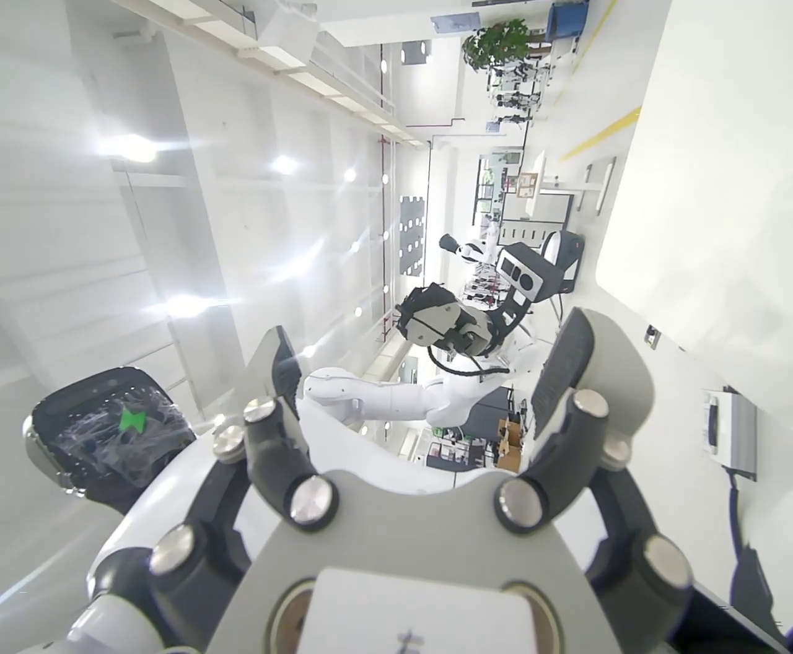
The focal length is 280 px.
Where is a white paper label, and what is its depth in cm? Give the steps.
Location: (356, 612)
Opposite edges: (308, 610), (530, 610)
Apparent size = 530 - 308 = 222 px
Real size ≈ 3.6 cm
Depth = focal length × real size / apparent size = 280 × 3.6 / 222 = 4.5 cm
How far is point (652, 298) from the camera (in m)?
0.431
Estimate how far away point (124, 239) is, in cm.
359.9
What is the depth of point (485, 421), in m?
4.611
